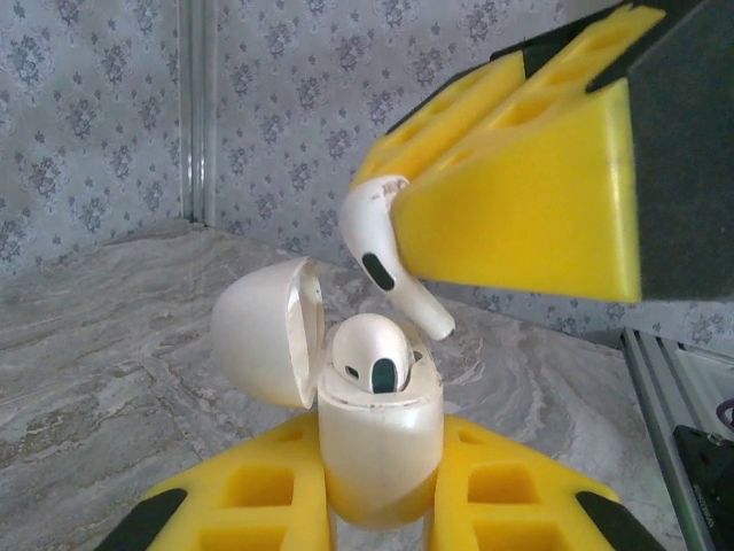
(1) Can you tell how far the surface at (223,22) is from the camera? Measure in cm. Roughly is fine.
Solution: 68 cm
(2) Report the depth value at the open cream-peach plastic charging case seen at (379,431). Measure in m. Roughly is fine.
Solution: 0.06 m
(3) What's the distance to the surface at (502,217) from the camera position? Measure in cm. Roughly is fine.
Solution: 7 cm
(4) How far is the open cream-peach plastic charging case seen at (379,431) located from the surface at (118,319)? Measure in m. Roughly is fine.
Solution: 0.49 m
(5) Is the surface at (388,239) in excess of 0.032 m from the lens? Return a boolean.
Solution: true
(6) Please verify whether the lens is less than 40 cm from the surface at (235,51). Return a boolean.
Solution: false
